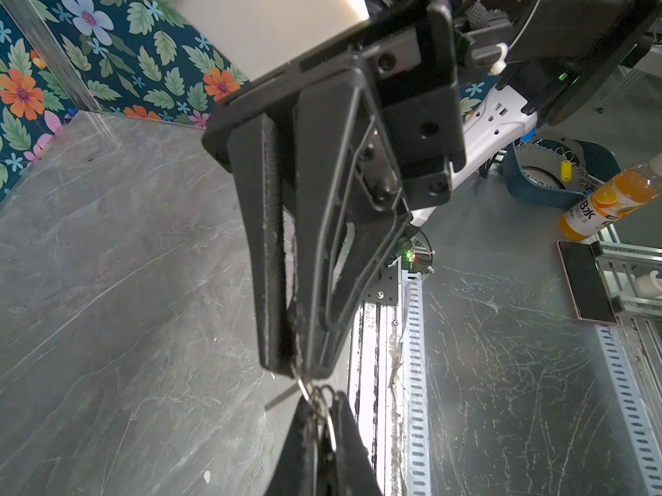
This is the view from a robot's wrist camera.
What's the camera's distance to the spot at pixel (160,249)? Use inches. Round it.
21in.
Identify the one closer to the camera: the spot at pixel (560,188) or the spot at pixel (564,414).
The spot at pixel (564,414).
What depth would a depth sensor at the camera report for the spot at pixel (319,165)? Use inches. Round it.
3in.
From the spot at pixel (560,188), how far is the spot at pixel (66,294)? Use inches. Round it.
41in.
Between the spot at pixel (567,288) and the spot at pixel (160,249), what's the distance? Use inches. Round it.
32in.
